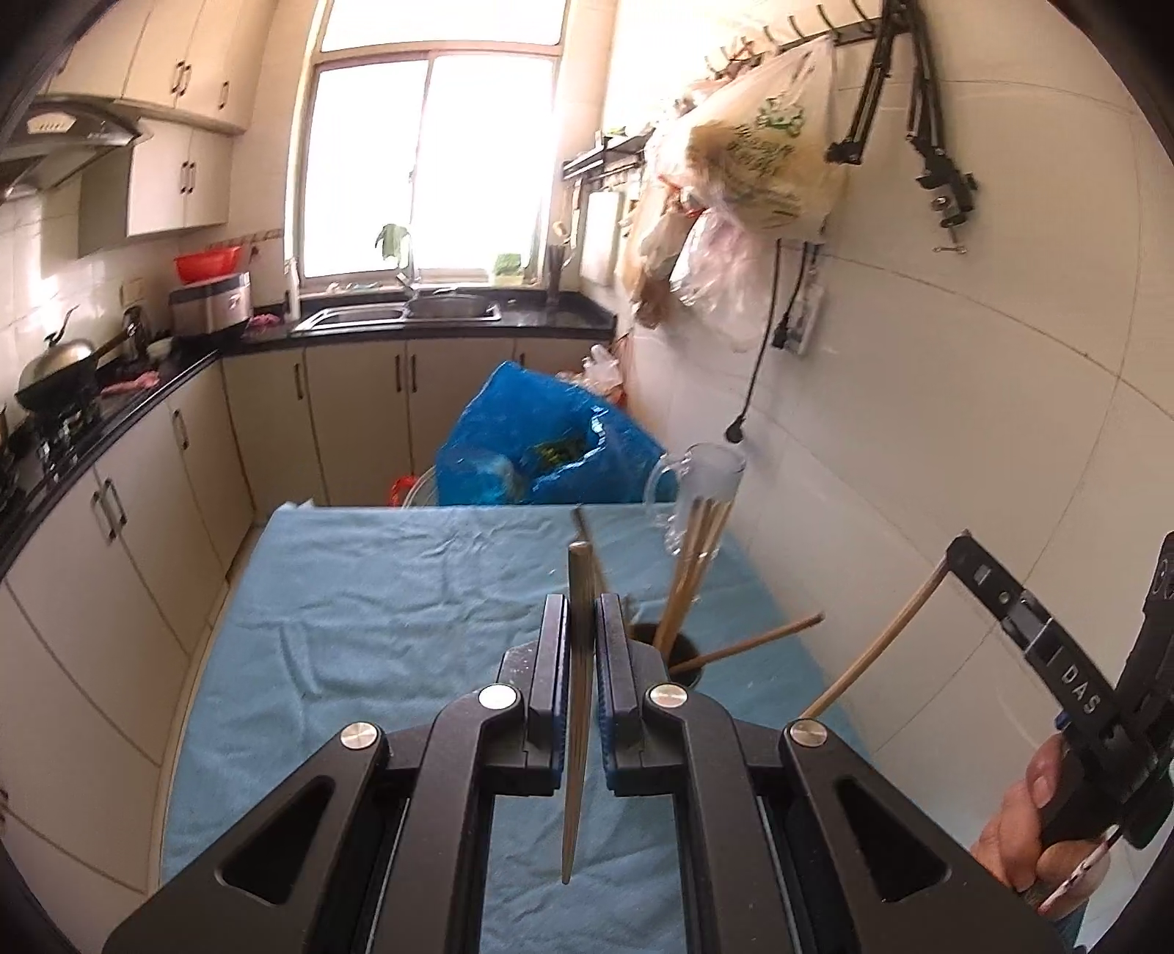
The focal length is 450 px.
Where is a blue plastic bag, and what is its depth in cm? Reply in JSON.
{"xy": [536, 439], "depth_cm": 93.3}
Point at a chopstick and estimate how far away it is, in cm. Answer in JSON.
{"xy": [931, 584], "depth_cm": 16.3}
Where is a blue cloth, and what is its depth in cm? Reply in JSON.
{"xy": [381, 617], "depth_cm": 46.3}
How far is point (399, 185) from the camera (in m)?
1.54
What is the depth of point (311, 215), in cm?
149.2
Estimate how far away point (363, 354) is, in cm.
132.8
